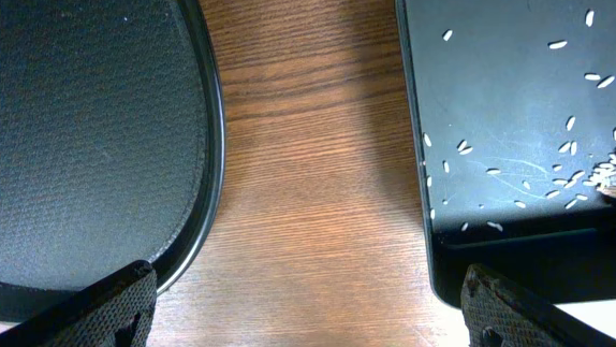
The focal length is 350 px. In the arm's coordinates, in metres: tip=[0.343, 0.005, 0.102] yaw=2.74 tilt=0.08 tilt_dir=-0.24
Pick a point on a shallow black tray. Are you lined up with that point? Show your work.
Shallow black tray: pixel (499, 88)
Going straight down, the gripper lands at: (324, 131)
Offset right in the picture ≈ 0.087 m
Offset up in the picture ≈ 0.027 m
Picture right, in the arm's axes = (cos(yaw), sin(yaw)) = (cos(2.74), sin(2.74)) = (-0.920, 0.391)
Picture up, in the arm's axes = (-sin(yaw), cos(yaw)) = (-0.391, -0.920)
Move = offset right × picture right + offset up × picture up = 0.087 × (-0.920, 0.391) + 0.027 × (-0.391, -0.920) = (-0.091, 0.009) m
New position = tip + move = (0.343, 0.005) + (-0.091, 0.009) = (0.252, 0.014) m
Distance to move = √((-0.091)² + 0.009²) = 0.091 m
Lined up (within 0.02 m)? 0.091 ≥ 0.02, so no
